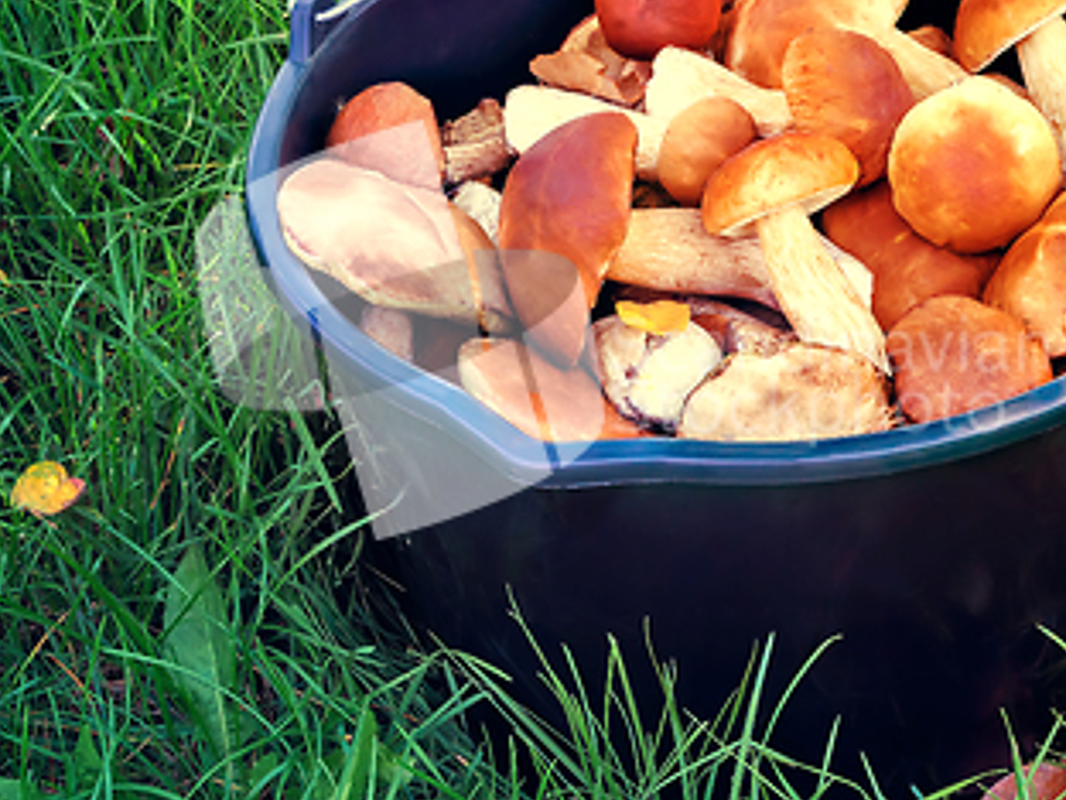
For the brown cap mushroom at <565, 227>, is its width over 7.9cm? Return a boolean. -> False
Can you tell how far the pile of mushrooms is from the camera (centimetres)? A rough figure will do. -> 57
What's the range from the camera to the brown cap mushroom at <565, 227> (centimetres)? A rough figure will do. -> 56
